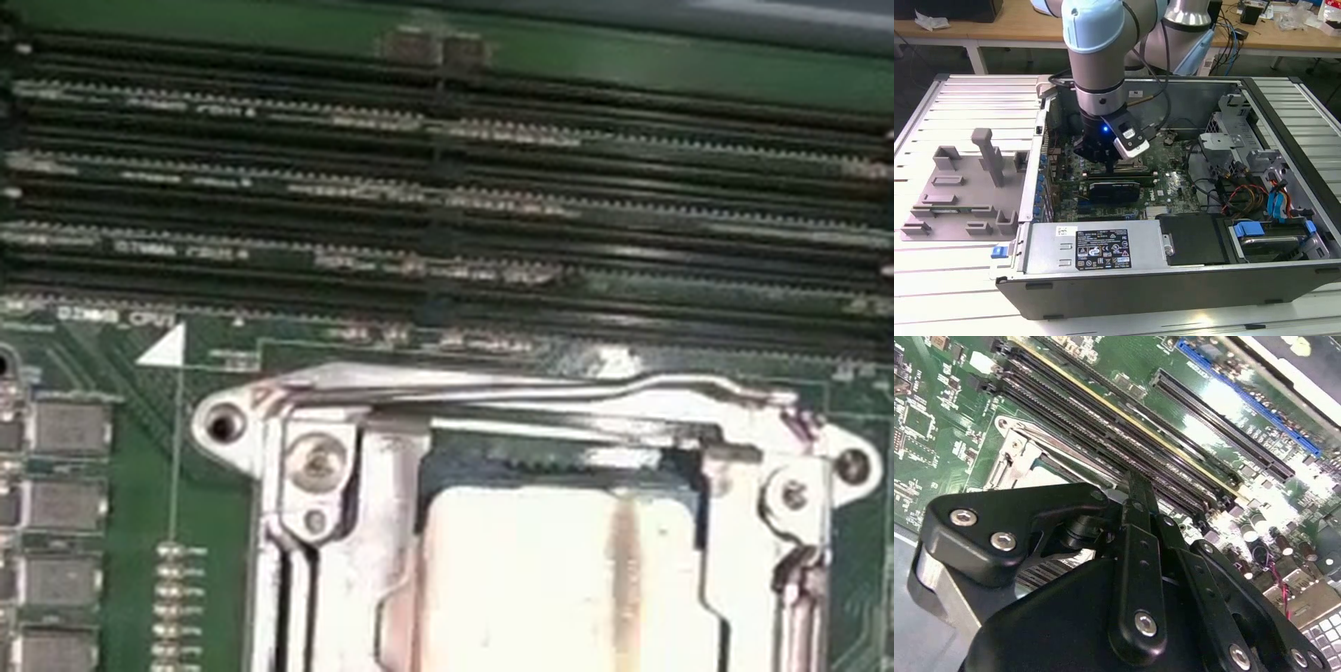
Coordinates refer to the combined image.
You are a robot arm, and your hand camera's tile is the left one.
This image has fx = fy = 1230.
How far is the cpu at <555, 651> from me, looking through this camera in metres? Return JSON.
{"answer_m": 0.172}
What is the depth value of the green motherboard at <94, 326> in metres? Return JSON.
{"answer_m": 0.169}
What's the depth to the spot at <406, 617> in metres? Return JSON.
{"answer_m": 0.168}
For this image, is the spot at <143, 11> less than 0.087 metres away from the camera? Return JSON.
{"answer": false}
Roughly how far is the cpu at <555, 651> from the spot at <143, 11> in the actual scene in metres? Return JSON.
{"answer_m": 0.108}
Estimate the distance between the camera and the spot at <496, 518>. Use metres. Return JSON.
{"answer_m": 0.172}
